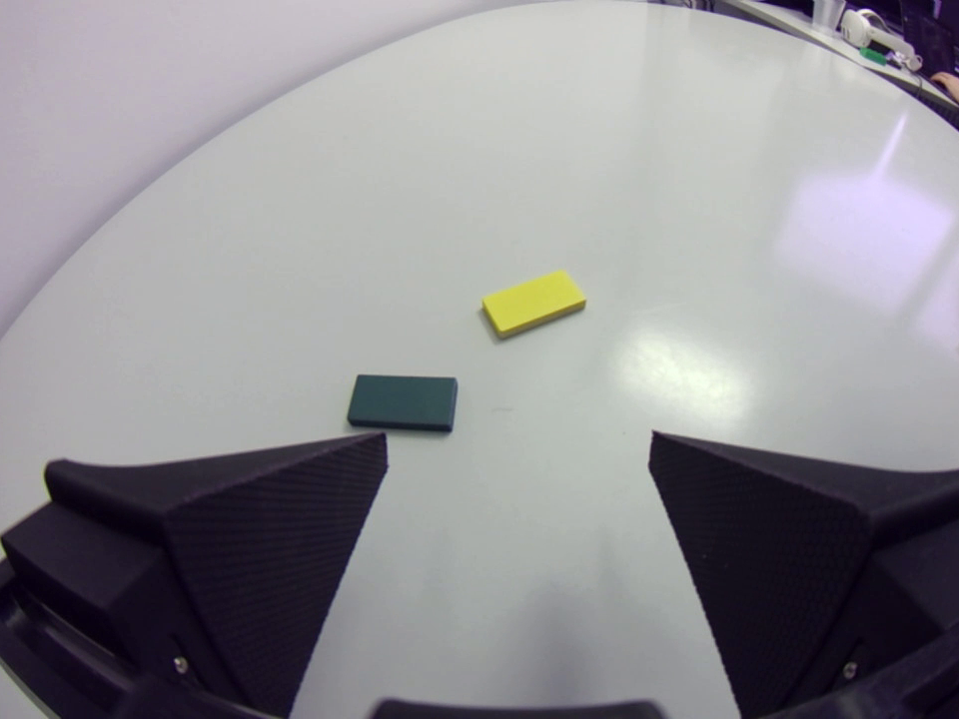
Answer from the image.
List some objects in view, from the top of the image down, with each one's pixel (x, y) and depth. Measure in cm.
1. yellow plastic piece: [514, 310], 19.6 cm
2. dark green block: [411, 402], 17.1 cm

